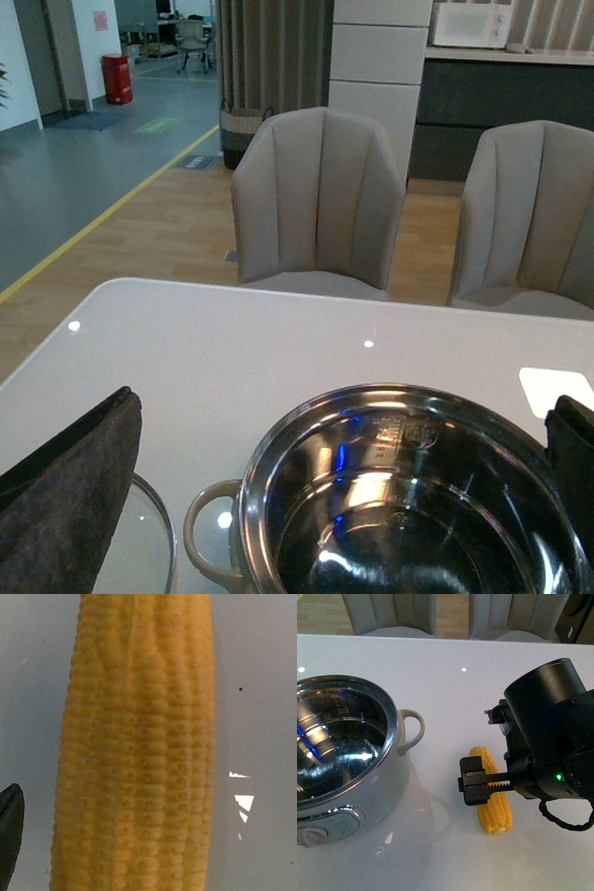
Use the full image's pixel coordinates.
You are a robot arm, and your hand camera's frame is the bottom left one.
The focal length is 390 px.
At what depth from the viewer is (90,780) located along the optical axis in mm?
109

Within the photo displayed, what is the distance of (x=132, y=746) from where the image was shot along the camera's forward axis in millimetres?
105

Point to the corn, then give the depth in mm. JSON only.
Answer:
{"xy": [141, 720], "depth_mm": 105}

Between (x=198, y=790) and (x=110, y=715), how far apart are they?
0.03m

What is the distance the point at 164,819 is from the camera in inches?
4.25

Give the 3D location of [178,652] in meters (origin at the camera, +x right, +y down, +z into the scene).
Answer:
(0.008, -0.025, 0.107)

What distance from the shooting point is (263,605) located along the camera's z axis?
0.491ft

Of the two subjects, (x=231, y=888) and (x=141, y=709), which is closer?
(x=141, y=709)

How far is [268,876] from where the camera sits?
15.9 cm

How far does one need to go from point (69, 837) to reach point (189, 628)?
69mm

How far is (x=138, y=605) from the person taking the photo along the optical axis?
0.346ft

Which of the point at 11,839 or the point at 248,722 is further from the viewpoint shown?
the point at 248,722

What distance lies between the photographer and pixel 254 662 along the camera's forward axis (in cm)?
15.2

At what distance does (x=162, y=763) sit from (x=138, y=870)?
0.03 m

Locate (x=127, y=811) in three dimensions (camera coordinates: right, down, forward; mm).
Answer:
(-6, 18, 105)

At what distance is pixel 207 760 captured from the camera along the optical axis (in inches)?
4.55

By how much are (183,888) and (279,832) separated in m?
0.06
